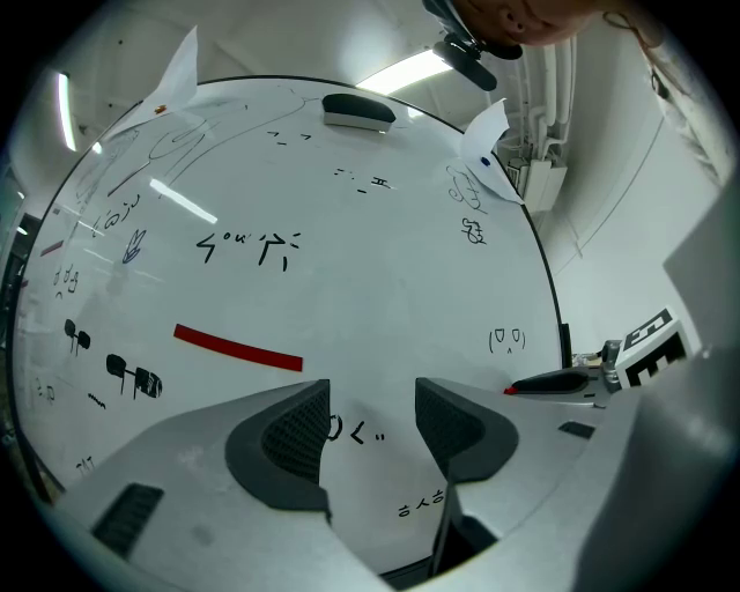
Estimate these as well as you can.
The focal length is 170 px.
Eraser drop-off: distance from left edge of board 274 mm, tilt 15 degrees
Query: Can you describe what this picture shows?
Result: A fisheye view past two gripper jaws shows a whiteboard covered in small doodles, with a red strip and an eraser on it and part of a person's head at the top.
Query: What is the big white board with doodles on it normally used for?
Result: Writing and drawing with markers
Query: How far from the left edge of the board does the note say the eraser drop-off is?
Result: 274 mm
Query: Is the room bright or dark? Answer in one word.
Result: Bright
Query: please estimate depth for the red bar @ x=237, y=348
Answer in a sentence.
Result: It's roughly 10.5 centimeters from the lens.
